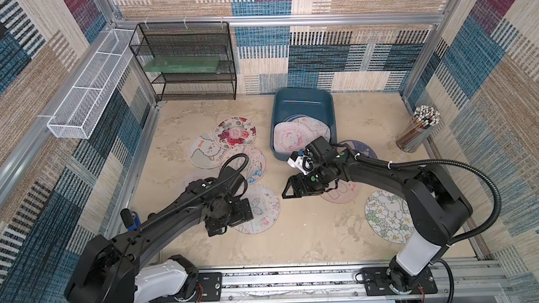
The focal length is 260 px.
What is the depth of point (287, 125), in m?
1.122
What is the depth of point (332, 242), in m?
0.830
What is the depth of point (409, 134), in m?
0.977
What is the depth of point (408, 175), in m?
0.523
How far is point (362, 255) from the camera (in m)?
0.803
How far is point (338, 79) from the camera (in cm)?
122.1
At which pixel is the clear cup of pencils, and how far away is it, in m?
(424, 116), 0.903 m
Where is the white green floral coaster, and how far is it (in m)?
(377, 209), 0.891 m
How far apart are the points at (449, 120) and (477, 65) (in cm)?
22.4
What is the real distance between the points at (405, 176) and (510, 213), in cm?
47.8
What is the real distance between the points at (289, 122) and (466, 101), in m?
0.632
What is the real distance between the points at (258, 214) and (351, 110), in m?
0.630
